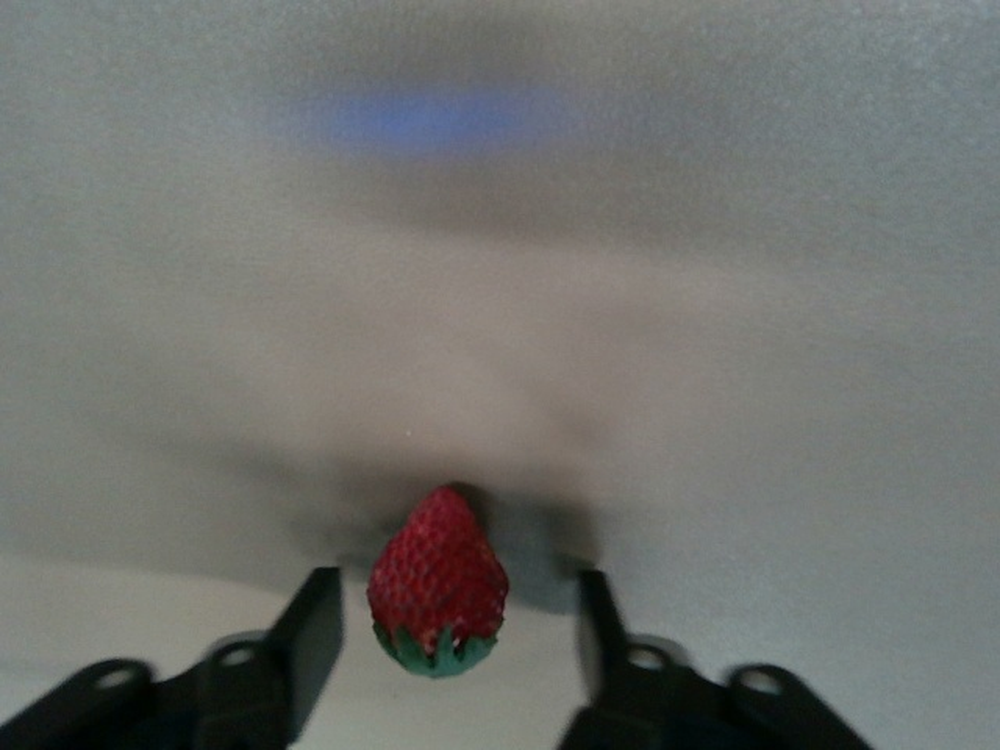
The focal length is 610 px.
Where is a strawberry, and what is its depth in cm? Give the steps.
Pixel: (439, 578)
Edges: (399, 531), (475, 663)
Size in pixels = √((475 - 399)² + (663 - 531)²) = 152 px
Actual size ≈ 3.2 cm
Depth = focal length × actual size / size in pixels = 610 × 3.2 / 152 = 12.8 cm
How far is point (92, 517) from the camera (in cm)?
15.3
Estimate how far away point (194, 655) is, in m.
0.18
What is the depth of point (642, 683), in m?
0.10
